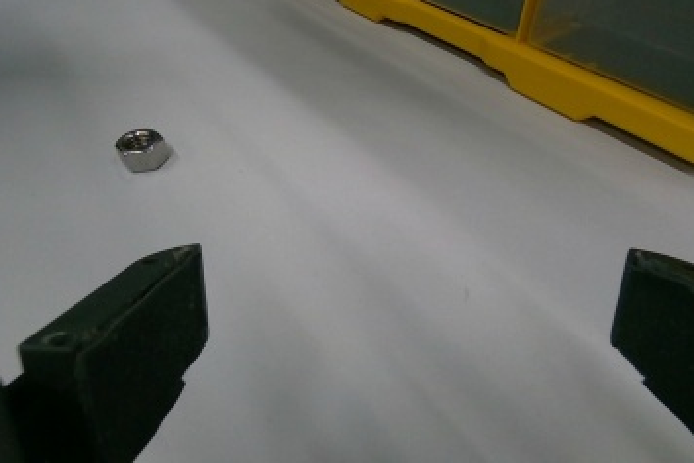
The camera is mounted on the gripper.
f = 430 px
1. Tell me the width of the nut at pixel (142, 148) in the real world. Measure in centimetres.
2.3cm wide.
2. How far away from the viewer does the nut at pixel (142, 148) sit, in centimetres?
About 21.5cm.
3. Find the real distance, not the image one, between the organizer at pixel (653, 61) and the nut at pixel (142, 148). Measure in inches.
10.5in
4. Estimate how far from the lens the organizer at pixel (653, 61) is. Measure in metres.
Maybe 0.221m.
